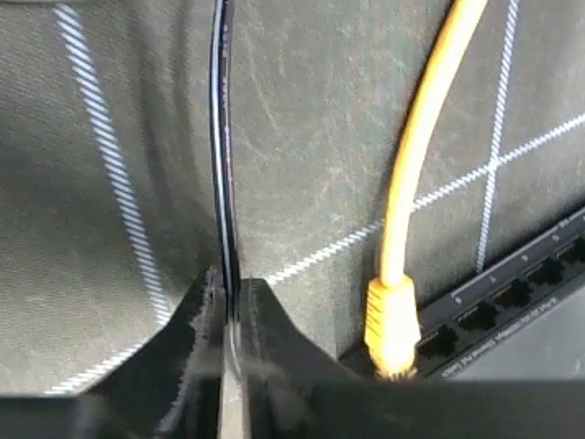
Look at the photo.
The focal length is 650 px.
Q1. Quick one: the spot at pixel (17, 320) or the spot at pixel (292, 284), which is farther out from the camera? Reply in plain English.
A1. The spot at pixel (292, 284).

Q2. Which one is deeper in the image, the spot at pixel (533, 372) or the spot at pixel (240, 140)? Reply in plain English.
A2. The farther one is the spot at pixel (533, 372).

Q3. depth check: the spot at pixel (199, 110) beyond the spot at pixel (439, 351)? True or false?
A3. false

